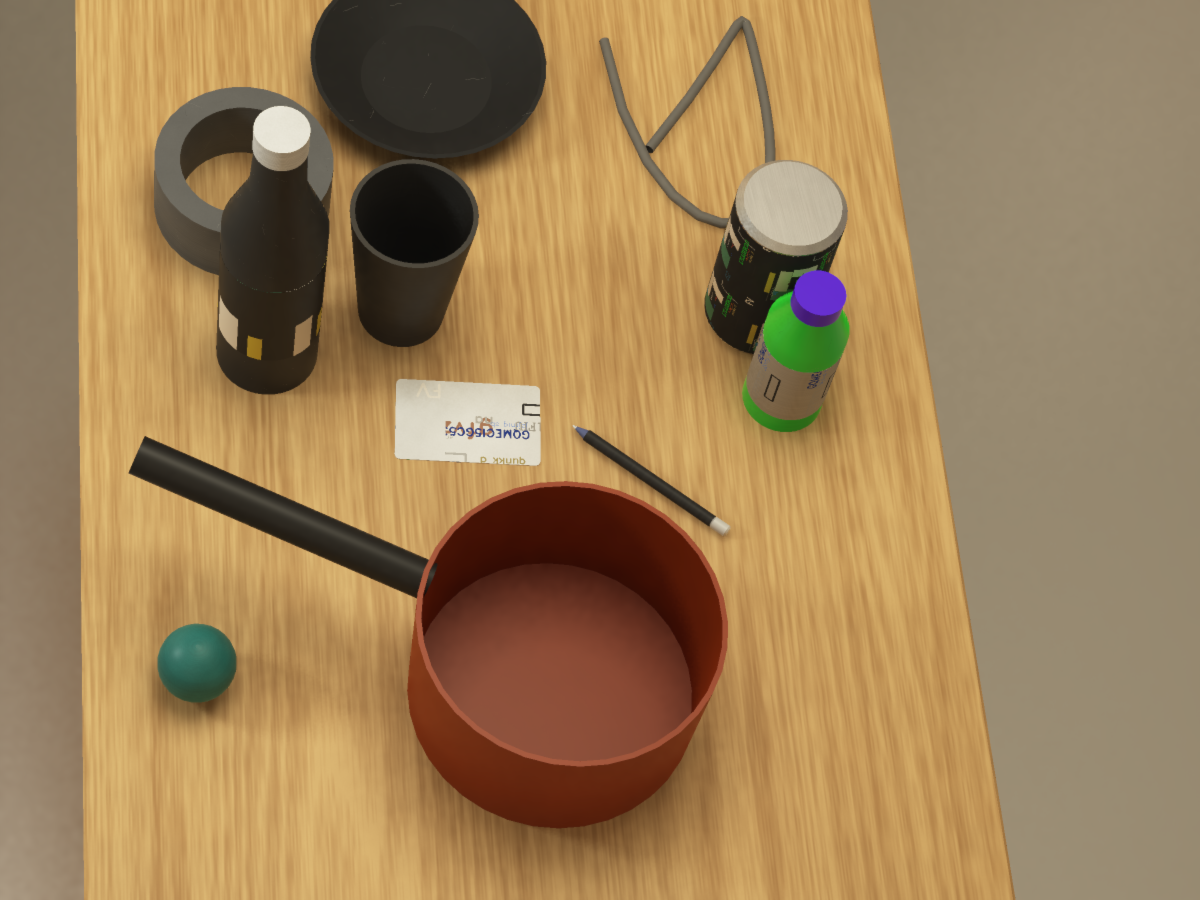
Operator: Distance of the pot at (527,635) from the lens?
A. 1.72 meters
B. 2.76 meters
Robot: A
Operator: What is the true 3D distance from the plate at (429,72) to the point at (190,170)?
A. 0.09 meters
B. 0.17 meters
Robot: B
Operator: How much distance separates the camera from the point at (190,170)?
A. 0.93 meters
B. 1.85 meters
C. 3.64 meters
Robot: B
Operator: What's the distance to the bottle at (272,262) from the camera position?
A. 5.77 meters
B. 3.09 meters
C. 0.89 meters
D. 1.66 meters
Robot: D
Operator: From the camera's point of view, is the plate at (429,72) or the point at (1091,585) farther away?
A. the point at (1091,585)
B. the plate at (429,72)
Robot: A
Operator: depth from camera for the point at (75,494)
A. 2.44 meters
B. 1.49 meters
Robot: A
